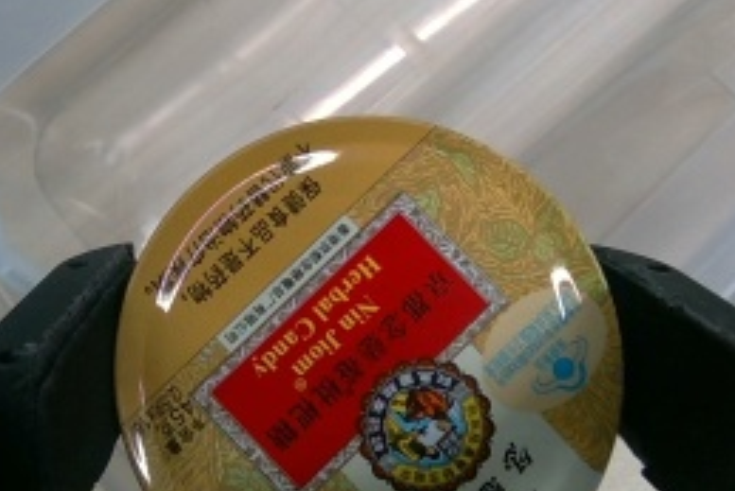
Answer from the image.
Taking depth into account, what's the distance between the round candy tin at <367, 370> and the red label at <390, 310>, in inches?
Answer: ~0.3 inches
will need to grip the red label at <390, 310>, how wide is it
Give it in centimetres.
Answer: ~1.3 centimetres
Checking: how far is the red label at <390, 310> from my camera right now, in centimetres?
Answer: ~7.9 centimetres
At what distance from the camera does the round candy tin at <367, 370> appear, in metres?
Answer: ~0.078 metres
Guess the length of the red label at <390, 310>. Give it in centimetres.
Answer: ~3.3 centimetres
